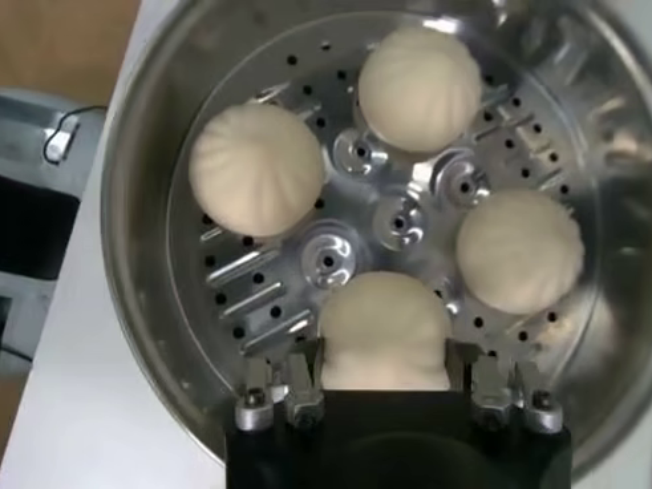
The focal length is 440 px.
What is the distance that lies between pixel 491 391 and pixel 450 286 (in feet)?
0.412

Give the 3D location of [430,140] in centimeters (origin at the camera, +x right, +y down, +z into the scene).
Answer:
(6.2, -6.1, 25.1)

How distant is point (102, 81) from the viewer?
1.183 meters

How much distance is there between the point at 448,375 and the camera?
0.679 ft

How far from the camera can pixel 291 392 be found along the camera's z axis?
15.4cm

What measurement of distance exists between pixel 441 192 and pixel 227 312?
0.149 meters

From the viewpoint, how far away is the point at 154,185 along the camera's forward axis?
23.7cm

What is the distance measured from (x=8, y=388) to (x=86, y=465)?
39.23 inches

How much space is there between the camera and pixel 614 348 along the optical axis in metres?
0.217

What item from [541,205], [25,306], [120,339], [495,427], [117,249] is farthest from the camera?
[25,306]

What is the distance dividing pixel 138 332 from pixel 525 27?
281mm

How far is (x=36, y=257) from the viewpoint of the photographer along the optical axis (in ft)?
2.865

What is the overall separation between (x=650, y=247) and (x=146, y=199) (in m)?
0.264

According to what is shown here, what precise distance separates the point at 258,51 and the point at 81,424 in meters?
0.341

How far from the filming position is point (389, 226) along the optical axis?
0.873 ft

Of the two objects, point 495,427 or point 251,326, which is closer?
point 495,427

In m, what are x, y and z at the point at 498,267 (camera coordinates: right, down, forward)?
(0.098, 0.013, 0.237)

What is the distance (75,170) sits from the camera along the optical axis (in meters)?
0.956

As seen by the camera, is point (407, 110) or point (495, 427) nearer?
point (495, 427)

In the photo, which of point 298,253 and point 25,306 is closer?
point 298,253

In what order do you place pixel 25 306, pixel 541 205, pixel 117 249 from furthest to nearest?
pixel 25 306 → pixel 541 205 → pixel 117 249

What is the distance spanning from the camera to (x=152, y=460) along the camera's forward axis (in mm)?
386

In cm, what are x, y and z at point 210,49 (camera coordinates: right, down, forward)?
(-6.0, -10.2, 23.5)
